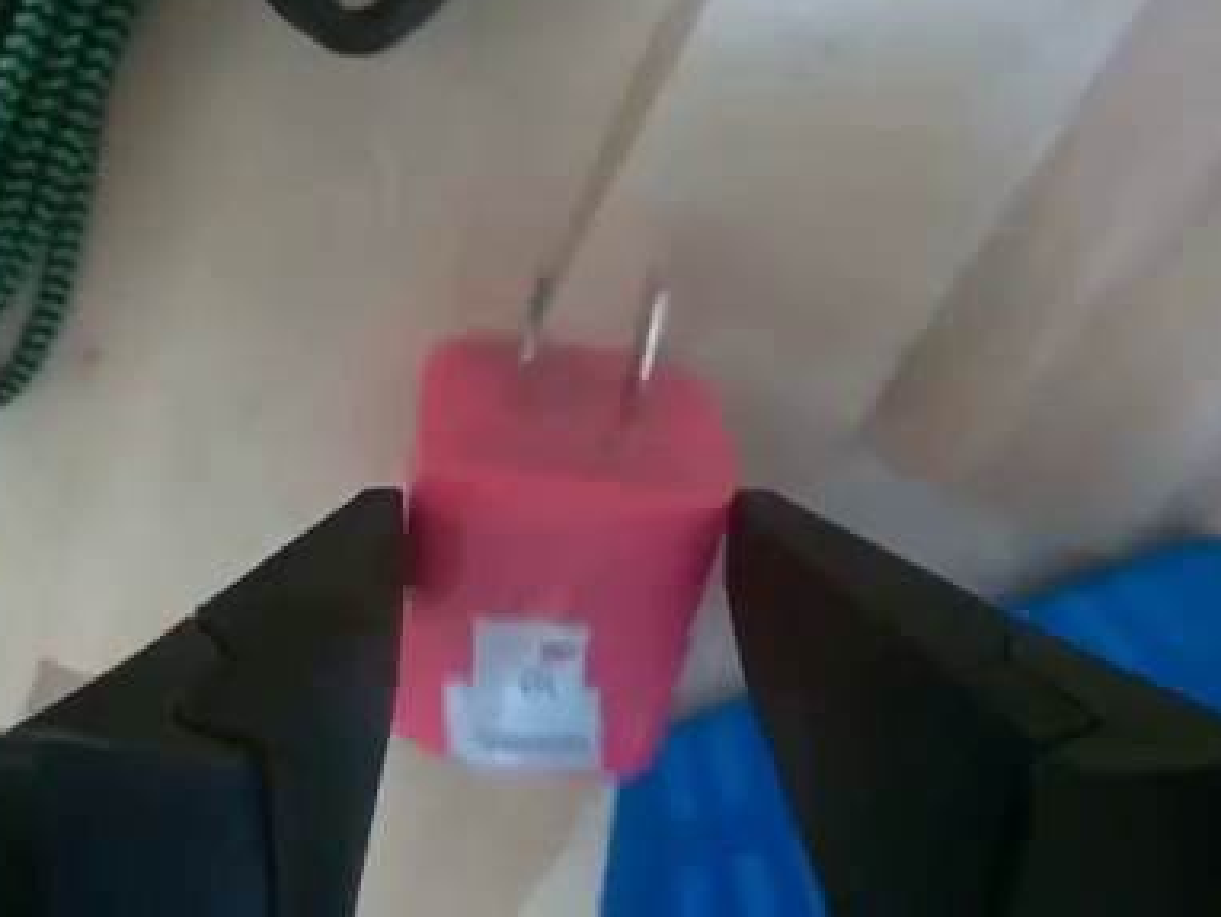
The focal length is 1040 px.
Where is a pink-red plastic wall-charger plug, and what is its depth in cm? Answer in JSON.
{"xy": [560, 551], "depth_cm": 10.0}
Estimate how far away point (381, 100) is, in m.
0.118
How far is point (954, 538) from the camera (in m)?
0.140
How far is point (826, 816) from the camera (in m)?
0.085
